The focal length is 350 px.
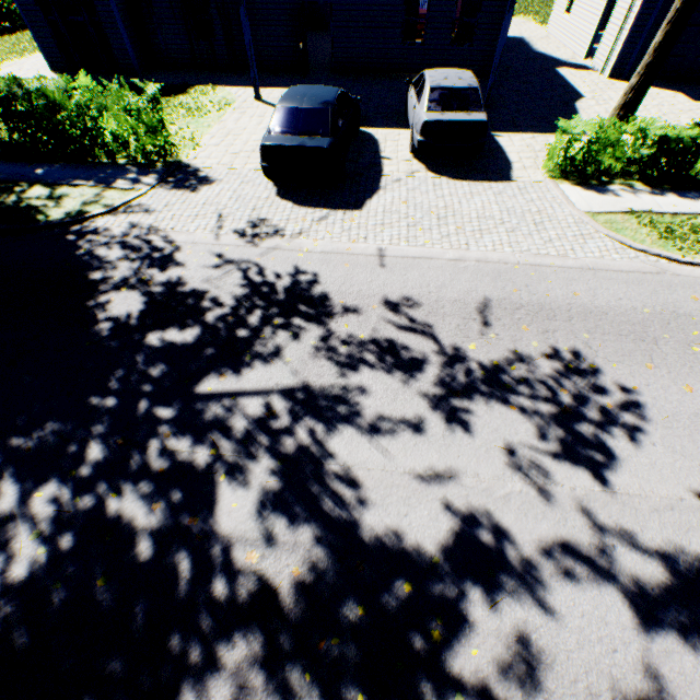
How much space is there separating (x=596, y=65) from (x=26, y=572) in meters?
24.3

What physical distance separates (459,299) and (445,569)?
4239 millimetres

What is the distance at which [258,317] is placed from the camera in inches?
236

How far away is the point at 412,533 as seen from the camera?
3.89 meters

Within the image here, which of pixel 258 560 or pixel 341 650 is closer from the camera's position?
pixel 341 650

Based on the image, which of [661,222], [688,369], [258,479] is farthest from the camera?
[661,222]

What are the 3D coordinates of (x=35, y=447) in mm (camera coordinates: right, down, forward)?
(-4061, 1264, 4520)

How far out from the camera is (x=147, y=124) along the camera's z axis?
28.5 feet

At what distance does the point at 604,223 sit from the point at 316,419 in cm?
766

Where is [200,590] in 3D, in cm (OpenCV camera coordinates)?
(-152, 244, 356)

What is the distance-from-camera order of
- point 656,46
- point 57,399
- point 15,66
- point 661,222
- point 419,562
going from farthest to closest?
point 15,66
point 656,46
point 661,222
point 57,399
point 419,562

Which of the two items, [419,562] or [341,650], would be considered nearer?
[341,650]

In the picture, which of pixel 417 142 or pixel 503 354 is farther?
pixel 417 142

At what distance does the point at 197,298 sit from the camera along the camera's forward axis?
20.7 ft

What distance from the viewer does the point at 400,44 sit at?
14.8 metres

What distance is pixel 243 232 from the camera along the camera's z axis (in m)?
7.61

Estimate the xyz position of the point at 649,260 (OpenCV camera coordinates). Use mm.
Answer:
(5959, -1776, 6973)

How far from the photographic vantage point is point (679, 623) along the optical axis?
11.1 ft

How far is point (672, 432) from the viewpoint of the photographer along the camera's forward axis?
4.64 m

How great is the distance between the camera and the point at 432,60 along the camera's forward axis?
15.2 meters

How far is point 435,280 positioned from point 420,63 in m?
14.2

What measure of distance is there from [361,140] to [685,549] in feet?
38.3

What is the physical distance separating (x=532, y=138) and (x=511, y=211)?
490cm
